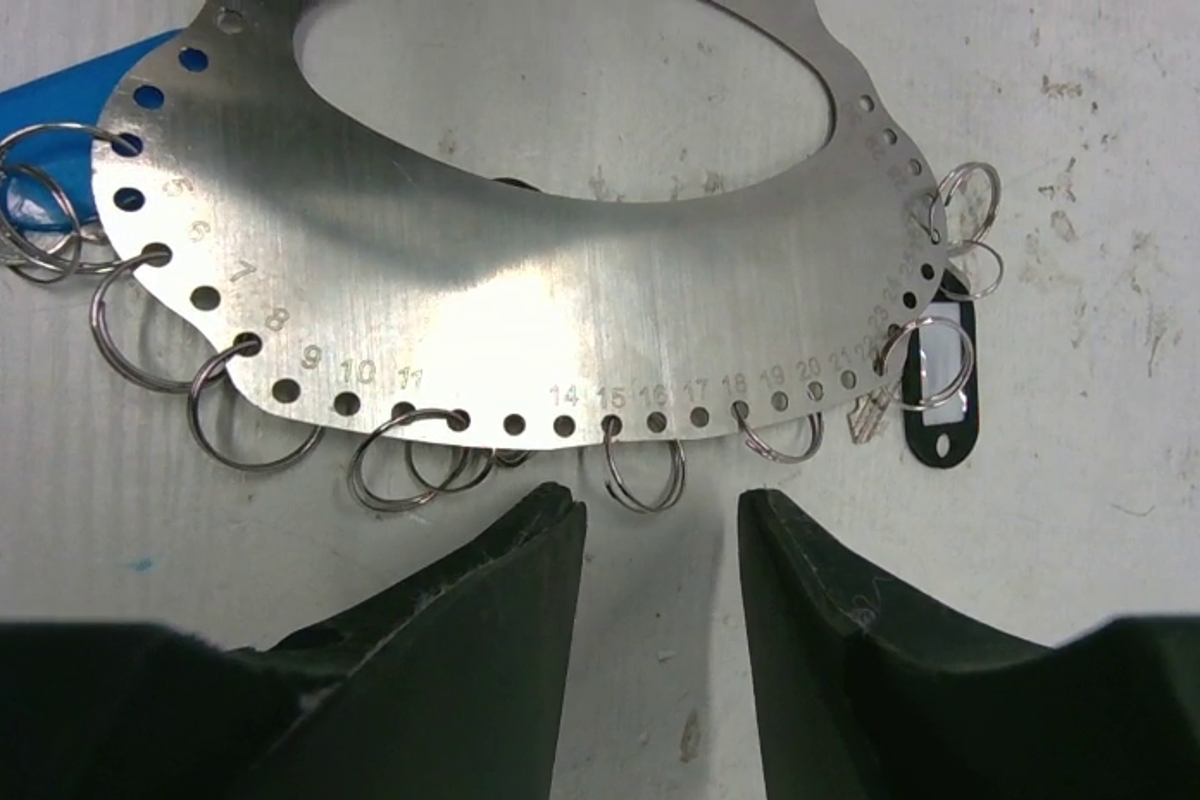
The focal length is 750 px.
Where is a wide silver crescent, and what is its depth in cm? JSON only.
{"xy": [437, 288], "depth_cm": 14.3}
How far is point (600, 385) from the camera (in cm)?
15.4
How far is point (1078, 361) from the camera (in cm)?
20.7
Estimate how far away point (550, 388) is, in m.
0.15
